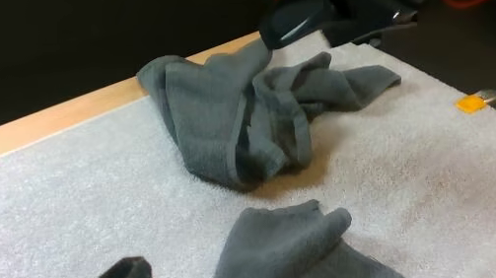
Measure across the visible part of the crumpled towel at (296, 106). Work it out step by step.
True span: about 27.6 cm
Edge pixels: (167, 130), (384, 90)
Apparent span = sqrt((384 - 167)^2 + (130 - 90)^2) = 221 px
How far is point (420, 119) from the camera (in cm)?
73.0
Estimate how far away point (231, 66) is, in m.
0.734
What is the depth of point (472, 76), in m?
1.274
